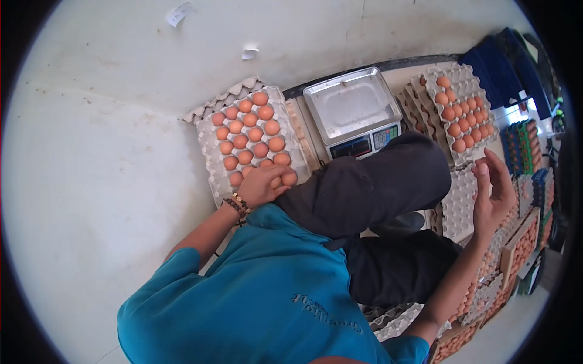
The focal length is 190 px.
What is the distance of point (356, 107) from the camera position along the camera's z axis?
24.51 inches

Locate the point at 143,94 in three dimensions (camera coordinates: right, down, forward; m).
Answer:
(-0.390, -0.221, 0.357)

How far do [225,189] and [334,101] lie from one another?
0.489 metres

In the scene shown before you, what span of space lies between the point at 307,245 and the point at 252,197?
0.156 metres

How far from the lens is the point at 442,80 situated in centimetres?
35.7

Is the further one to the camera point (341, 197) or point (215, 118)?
point (215, 118)

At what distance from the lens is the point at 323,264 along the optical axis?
32.2cm

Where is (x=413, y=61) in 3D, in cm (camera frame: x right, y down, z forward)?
(59.6, -54.3, 60.6)

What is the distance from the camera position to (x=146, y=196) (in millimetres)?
336

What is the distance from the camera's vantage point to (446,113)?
0.359m

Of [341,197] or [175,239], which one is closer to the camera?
[341,197]

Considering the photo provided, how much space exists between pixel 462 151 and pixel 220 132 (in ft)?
2.360

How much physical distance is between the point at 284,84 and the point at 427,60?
74.1cm

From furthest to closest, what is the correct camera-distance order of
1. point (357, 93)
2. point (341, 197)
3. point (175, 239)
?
point (357, 93) → point (175, 239) → point (341, 197)

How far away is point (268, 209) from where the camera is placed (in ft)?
1.337

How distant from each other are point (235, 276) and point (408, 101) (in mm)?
705

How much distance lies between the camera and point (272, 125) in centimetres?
48.9

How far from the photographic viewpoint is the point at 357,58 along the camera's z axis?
1.825 ft

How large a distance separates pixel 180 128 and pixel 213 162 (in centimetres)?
18.6

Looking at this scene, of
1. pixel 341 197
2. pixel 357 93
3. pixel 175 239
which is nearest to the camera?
pixel 341 197

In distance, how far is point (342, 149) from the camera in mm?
683

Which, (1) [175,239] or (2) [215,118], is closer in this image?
(1) [175,239]

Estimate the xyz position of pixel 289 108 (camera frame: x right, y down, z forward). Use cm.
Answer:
(0.7, -21.6, 57.1)
